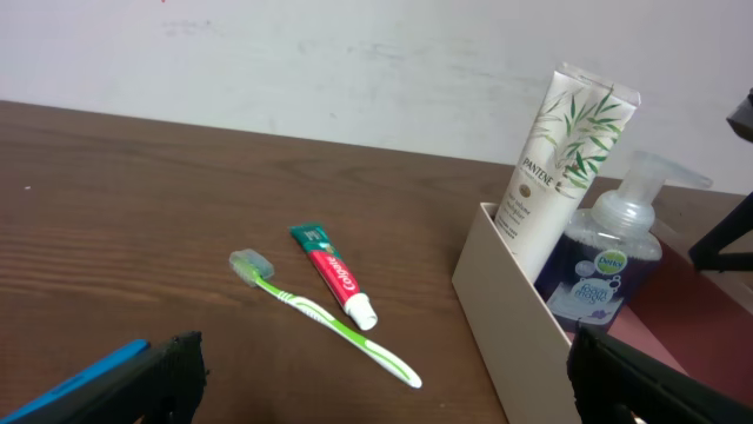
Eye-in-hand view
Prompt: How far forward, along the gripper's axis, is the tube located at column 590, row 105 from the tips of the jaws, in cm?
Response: 17.3 centimetres

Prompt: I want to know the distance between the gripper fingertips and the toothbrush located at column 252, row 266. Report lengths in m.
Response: 0.255 metres

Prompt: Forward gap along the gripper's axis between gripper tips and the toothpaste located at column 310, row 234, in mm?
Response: 258 millimetres

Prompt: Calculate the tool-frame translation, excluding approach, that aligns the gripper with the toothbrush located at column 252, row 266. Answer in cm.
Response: 10.8 centimetres left / 11.3 centimetres down

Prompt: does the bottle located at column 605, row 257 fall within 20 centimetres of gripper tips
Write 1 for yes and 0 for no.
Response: 0

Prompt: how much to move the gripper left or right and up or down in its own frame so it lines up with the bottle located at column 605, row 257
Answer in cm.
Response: 18.1 centimetres right / 9.3 centimetres down

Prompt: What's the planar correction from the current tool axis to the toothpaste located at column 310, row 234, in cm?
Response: 6.8 centimetres left / 11.3 centimetres down

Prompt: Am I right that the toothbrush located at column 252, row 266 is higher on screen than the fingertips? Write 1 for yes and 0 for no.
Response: 1

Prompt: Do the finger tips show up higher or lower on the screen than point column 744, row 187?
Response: lower

